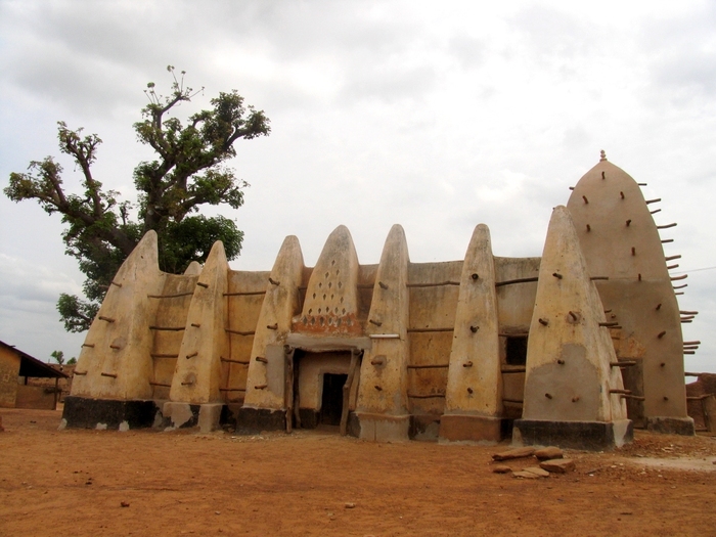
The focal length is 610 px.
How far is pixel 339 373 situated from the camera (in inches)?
527

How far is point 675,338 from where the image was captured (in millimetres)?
13852

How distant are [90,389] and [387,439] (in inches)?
304

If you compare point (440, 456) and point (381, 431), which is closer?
point (440, 456)

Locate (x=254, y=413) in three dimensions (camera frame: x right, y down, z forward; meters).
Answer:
(-2.26, 3.17, 13.28)

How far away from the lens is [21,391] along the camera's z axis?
22.9 m

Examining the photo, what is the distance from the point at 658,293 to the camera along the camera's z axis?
46.1ft

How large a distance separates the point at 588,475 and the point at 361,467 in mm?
3258

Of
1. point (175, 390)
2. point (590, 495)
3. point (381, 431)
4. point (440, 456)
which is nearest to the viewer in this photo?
point (590, 495)

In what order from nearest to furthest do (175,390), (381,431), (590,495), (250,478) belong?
(590,495), (250,478), (381,431), (175,390)

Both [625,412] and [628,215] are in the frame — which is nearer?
[625,412]

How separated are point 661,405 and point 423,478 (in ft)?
26.2

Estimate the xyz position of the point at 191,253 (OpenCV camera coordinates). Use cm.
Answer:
(-625, -58, 2291)

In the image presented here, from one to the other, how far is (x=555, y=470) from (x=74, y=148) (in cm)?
1898

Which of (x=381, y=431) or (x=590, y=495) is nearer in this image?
(x=590, y=495)

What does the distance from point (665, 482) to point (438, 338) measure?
5735 millimetres

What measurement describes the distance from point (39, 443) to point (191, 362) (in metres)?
3.59

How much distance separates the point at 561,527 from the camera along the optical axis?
593cm

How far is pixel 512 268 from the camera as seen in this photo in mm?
12680

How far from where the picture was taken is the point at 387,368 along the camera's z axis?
12.4m

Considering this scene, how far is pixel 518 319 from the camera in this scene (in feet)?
40.4

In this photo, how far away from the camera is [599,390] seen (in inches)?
407

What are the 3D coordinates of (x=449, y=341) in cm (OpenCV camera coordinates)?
(192, 153, 1280)
